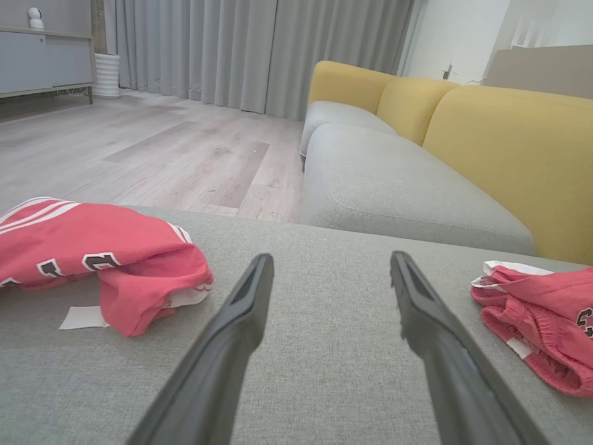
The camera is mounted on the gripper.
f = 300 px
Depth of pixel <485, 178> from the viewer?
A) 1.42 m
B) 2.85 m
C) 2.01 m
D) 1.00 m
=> D
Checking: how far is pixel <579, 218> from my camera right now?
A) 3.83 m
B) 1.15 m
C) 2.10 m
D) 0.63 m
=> D
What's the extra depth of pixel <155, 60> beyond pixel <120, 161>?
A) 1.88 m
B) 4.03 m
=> A
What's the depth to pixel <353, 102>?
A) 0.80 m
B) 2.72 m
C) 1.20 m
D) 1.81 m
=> B
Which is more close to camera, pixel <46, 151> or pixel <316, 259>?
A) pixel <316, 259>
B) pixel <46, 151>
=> A
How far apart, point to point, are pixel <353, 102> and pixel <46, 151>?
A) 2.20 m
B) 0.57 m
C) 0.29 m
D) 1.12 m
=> A
